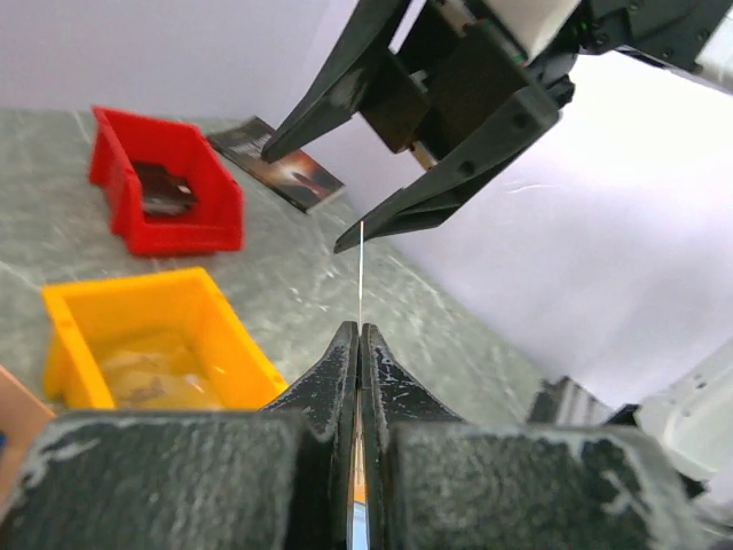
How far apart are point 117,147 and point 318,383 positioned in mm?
450

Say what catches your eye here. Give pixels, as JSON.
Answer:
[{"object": "card", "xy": [361, 269]}]

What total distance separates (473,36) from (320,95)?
8.2cm

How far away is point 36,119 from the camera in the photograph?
54.2cm

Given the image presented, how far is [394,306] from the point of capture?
24.86 inches

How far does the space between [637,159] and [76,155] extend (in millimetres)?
717

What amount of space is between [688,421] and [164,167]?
23.98 inches

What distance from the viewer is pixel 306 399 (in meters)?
0.084

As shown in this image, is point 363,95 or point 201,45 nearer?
point 363,95

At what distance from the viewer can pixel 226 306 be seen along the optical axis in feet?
1.187

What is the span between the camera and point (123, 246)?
0.460m

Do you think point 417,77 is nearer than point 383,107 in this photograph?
Yes

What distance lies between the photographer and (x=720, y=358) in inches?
14.24

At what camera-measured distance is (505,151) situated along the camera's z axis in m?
0.218

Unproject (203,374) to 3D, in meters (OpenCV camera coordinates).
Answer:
(-0.137, 0.081, 0.378)

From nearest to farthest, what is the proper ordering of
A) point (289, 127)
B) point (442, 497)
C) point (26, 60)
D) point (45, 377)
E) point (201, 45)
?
1. point (442, 497)
2. point (289, 127)
3. point (45, 377)
4. point (26, 60)
5. point (201, 45)

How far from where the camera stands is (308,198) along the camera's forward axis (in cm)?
72.6

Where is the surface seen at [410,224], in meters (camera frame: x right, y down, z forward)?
(0.027, -0.032, 0.266)
